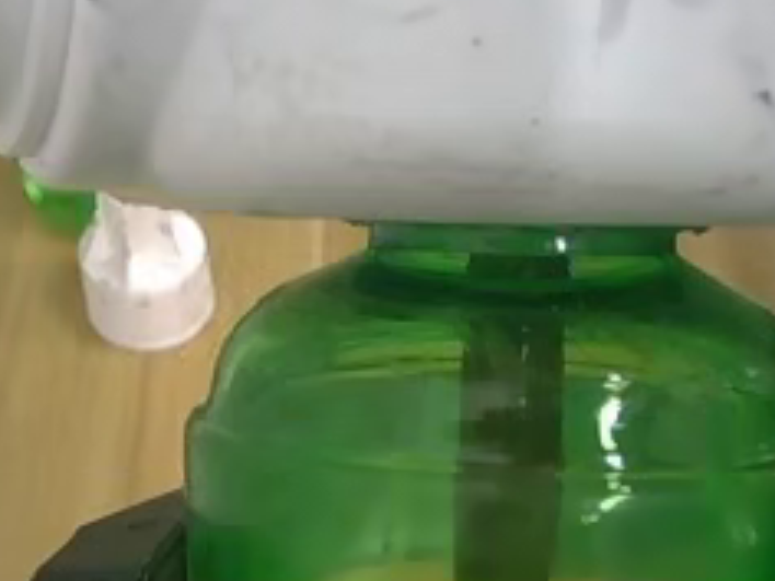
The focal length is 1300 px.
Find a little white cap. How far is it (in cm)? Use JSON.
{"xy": [139, 254], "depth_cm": 26.7}
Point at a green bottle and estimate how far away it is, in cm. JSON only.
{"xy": [517, 484], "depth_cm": 7.1}
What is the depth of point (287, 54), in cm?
6.0
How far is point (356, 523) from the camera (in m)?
0.074
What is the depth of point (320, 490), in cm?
7.4
